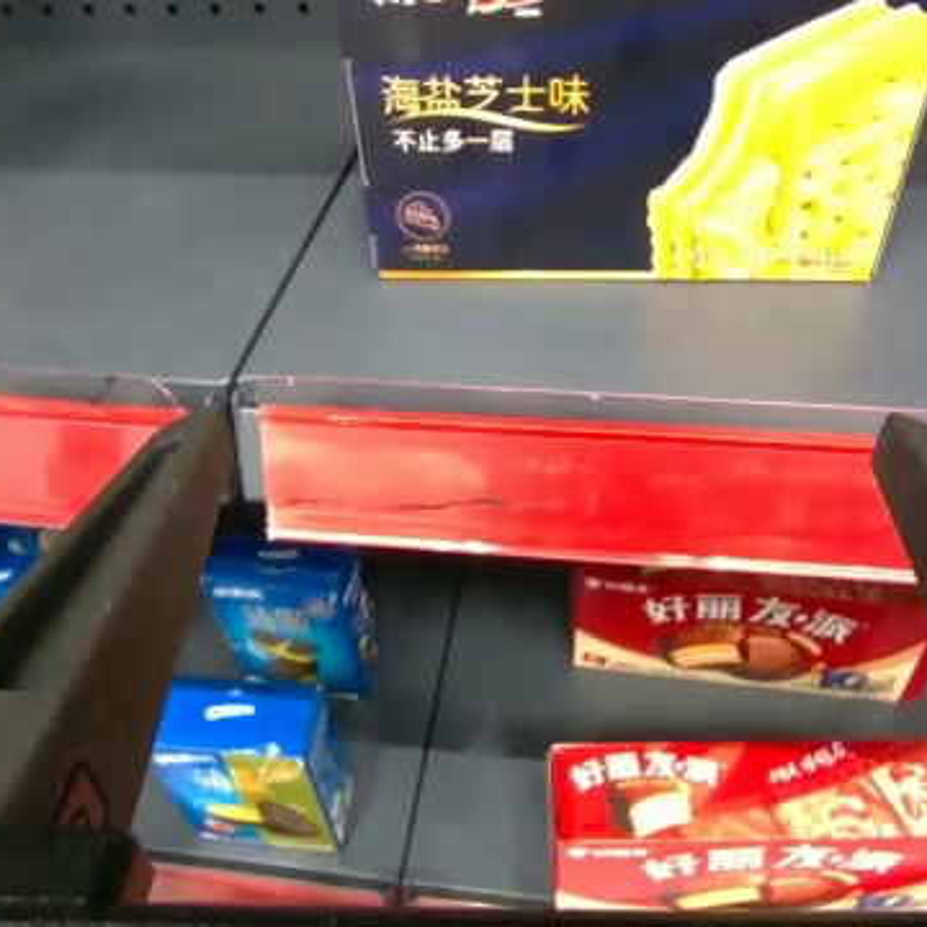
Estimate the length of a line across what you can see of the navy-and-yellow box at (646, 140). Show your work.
Actual span ≈ 18.6 cm
Edges: (359, 140), (912, 140)
Span in the image = 912 − 359 = 553 px
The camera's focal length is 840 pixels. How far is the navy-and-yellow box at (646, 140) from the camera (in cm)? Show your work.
Depth = focal length × actual span / span in the image = 840 × 18.6 / 553 = 28.3 cm
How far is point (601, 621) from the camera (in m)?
0.618
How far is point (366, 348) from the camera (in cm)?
27.2
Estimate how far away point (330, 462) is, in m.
0.258
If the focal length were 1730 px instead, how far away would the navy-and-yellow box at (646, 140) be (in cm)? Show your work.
Depth = focal length × actual span / span in the image = 1730 × 18.6 / 553 = 58.2 cm
